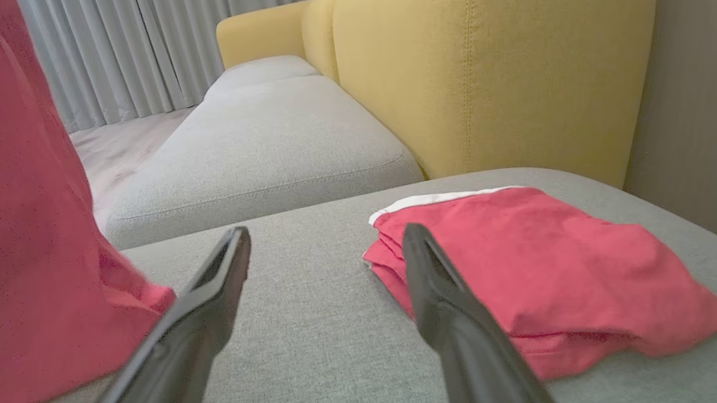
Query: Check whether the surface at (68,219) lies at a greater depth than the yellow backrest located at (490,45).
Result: no
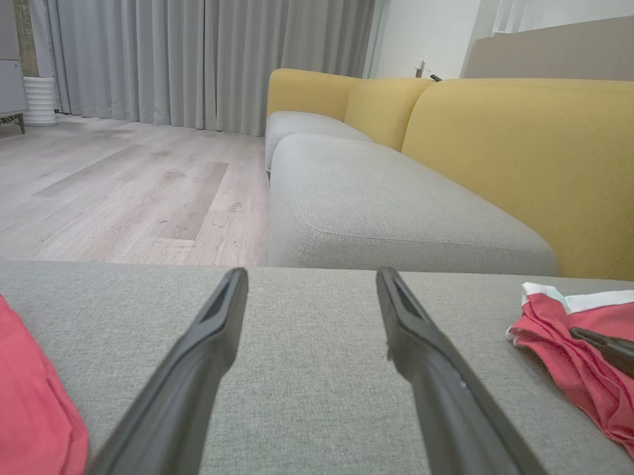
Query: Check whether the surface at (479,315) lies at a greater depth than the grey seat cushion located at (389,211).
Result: no
